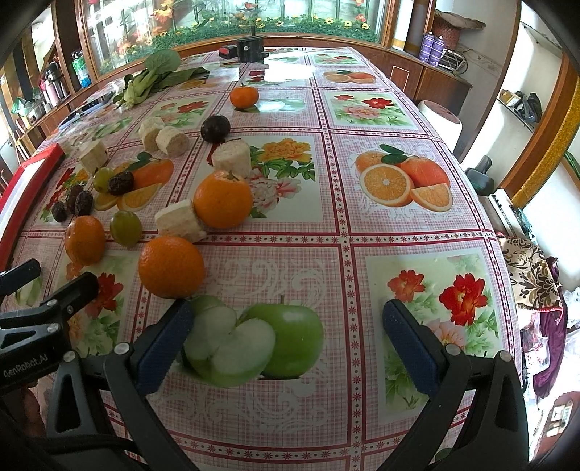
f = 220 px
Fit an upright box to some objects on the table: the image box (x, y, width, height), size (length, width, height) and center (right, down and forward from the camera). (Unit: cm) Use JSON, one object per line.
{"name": "orange fruit", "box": [138, 236, 67, 63], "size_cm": [3.4, 2.6, 3.3], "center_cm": [-5.7, 2.0, 10.3]}
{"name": "orange fruit", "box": [193, 171, 60, 58], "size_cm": [3.2, 2.6, 3.1], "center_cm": [-3.7, -1.6, 12.6]}

